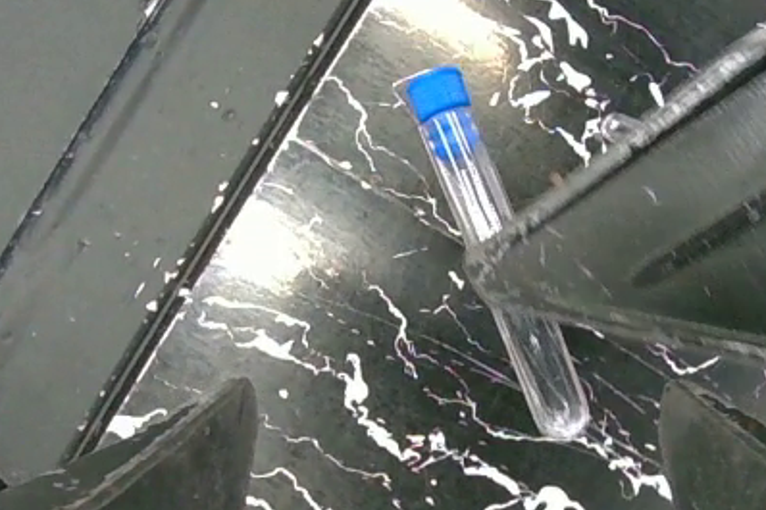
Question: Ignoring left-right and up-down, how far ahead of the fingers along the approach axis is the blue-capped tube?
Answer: 2.2 in.

